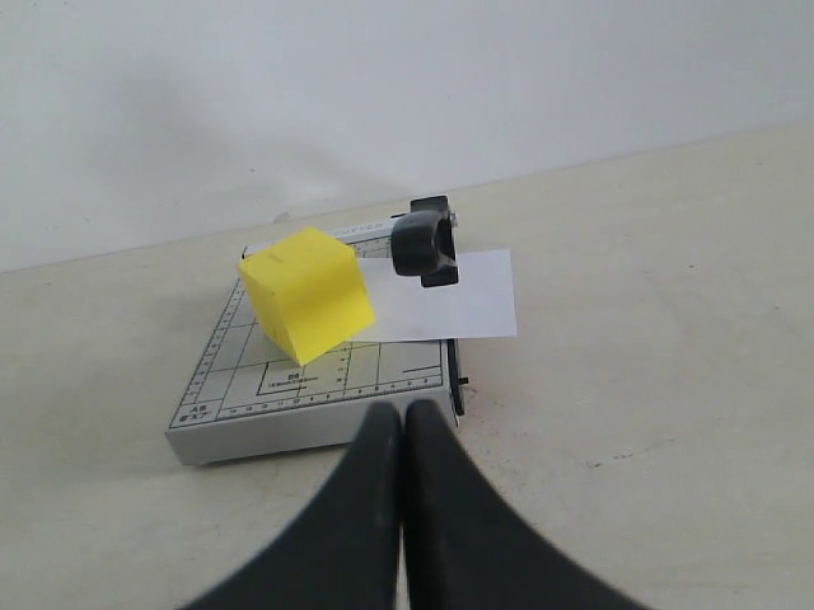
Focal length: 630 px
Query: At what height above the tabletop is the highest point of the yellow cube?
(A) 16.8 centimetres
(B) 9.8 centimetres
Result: B
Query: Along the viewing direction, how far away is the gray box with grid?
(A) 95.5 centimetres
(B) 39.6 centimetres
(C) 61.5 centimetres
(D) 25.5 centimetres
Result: B
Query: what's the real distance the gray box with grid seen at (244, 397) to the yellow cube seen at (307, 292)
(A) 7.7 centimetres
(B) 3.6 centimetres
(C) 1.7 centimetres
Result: A
